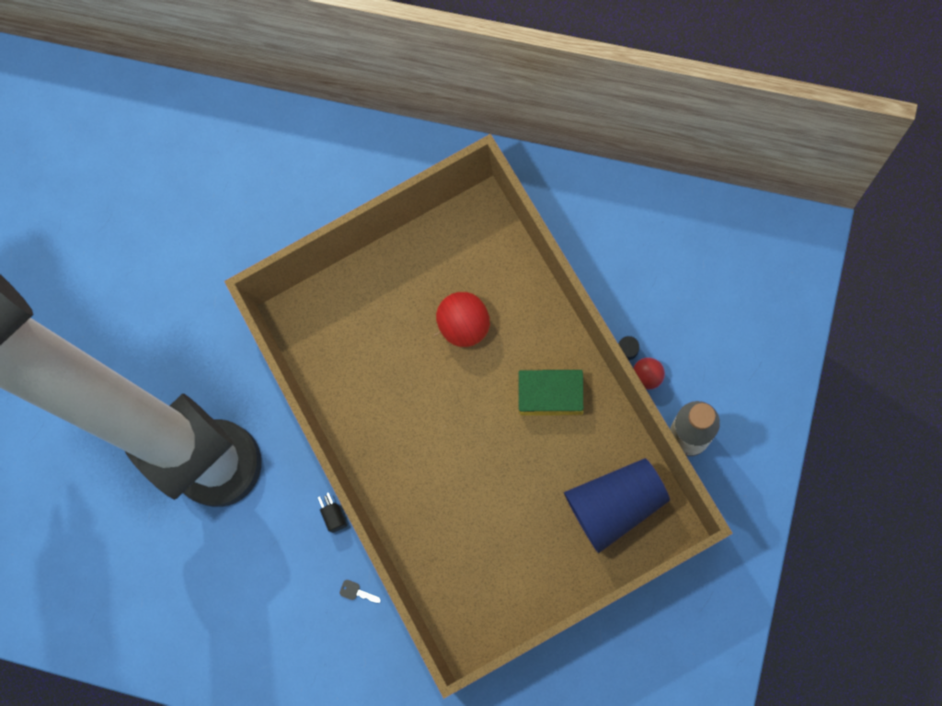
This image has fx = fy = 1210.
A grasp on the sponge requires a jaw opening of about 0.3 ft.
The camera is separated from the cap by 5.3 ft.
